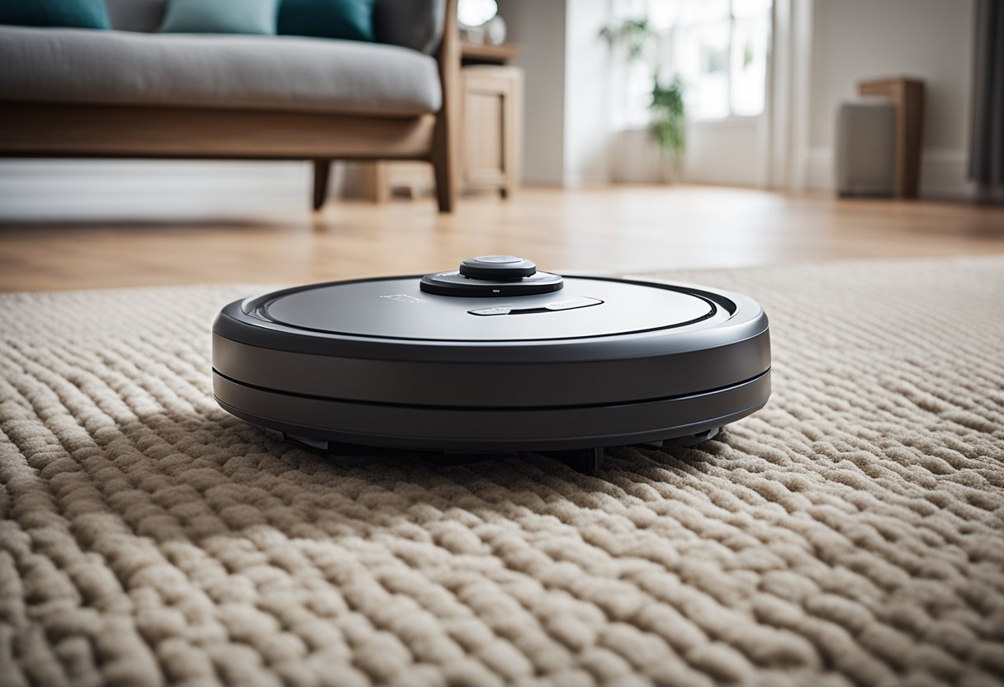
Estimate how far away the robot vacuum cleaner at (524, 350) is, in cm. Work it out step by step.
Opposite edges: (212, 332), (769, 385)
Actual size ≈ 25.6 cm
Apparent size = √((769 - 212)² + (385 - 332)²) = 560 px
Focal length ≈ 990 px
Distance from the camera = focal length × actual size / apparent size = 990 × 25.6 / 560 = 45.3 cm
